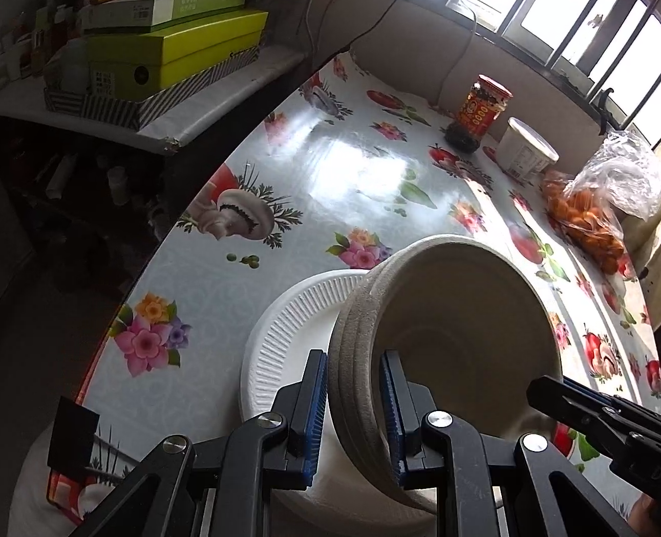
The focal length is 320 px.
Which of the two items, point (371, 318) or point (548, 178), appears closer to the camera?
point (371, 318)

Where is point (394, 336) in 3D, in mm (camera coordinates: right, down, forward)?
(33, 35, 160)

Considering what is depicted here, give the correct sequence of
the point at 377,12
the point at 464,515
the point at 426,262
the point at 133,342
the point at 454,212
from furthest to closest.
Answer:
1. the point at 377,12
2. the point at 454,212
3. the point at 133,342
4. the point at 426,262
5. the point at 464,515

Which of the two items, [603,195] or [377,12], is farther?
[377,12]

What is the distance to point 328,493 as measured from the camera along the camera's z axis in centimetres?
12.7

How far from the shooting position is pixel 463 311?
6.60 inches

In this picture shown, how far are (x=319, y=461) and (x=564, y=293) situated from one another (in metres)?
0.39

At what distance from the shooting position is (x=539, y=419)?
129mm

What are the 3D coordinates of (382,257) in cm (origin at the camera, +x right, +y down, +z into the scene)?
(4.6, -1.0, 27.4)

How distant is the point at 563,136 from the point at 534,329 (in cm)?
72.6

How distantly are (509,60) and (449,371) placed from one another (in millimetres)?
703

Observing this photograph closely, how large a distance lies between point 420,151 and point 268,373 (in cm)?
37.9

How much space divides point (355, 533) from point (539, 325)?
159 millimetres

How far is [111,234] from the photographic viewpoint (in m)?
0.51

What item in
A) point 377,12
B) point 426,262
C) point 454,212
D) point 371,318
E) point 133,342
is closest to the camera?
point 371,318

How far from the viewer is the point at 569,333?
0.30 m

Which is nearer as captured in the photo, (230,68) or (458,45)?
(230,68)

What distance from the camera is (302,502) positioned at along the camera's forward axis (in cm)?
12.4

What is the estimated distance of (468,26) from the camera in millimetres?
478

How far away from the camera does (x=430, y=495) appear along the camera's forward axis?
0.292 feet

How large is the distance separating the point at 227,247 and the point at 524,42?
783 mm

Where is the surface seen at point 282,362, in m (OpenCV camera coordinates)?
(-0.028, 0.053, 0.173)

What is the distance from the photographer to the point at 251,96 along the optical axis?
1.437ft
